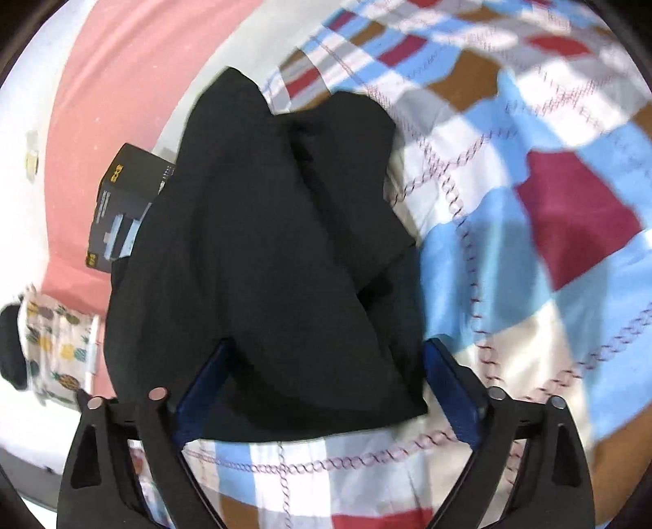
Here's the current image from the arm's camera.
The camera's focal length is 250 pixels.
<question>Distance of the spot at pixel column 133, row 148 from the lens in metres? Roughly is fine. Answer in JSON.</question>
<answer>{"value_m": 0.46}</answer>
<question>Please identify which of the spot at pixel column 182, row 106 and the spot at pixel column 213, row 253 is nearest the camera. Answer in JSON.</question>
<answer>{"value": "spot at pixel column 213, row 253"}</answer>
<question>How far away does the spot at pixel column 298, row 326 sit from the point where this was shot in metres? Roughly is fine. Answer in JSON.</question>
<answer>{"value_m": 0.11}</answer>
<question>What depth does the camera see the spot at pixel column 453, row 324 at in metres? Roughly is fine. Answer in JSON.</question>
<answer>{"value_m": 0.11}</answer>
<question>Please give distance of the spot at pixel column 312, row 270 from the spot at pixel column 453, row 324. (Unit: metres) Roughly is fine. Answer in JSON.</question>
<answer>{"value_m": 0.07}</answer>
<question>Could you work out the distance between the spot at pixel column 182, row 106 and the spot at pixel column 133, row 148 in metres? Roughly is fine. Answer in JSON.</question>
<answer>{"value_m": 0.17}</answer>
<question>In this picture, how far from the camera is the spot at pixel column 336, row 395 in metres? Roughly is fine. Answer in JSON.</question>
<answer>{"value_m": 0.11}</answer>
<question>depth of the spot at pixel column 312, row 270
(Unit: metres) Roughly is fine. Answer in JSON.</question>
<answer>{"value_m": 0.12}</answer>
